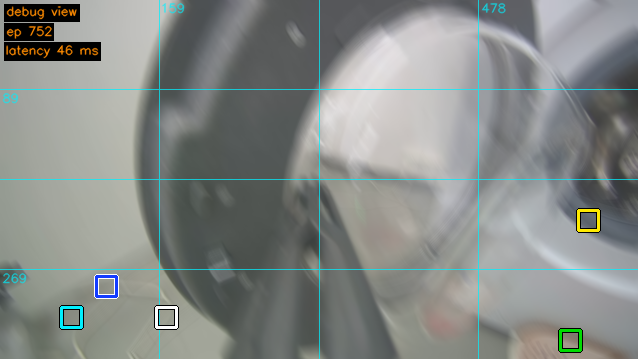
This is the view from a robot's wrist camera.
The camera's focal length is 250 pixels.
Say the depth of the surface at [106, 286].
About 30.4 in
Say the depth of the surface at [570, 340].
About 15.8 in
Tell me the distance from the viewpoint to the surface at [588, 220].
About 15.2 in
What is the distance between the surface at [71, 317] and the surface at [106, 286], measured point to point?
About 4.6 in
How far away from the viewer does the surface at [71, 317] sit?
About 26.4 in
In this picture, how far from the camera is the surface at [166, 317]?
About 26.0 in
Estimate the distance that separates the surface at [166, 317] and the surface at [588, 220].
About 38.0 in
